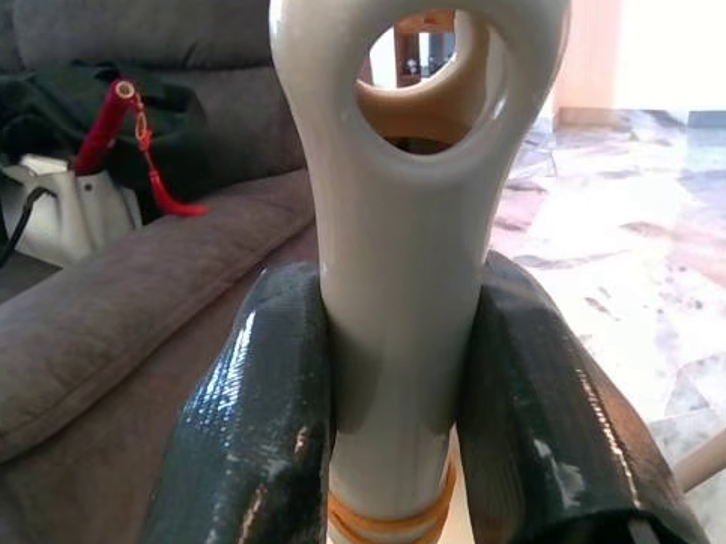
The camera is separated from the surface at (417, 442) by 9 centimetres.
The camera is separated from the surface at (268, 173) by 100 centimetres.
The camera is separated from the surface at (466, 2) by 6 centimetres.
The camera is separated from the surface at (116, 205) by 95 centimetres.
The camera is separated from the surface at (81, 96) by 92 centimetres.
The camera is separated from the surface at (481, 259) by 7 centimetres.
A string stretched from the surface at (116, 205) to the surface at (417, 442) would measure 95 centimetres.
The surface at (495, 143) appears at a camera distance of 6 centimetres.
